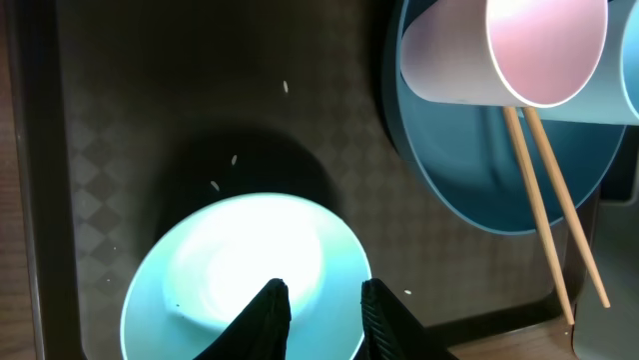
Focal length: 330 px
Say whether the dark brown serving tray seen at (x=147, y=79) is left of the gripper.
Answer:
yes
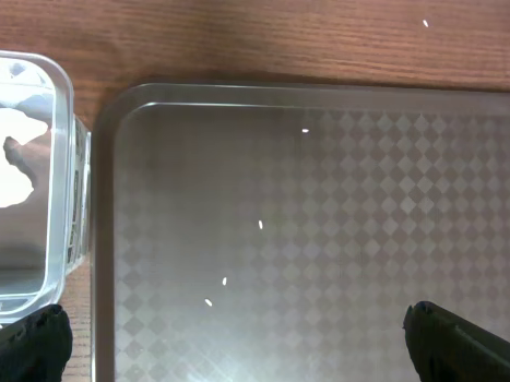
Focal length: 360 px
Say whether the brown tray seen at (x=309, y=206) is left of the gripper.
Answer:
no
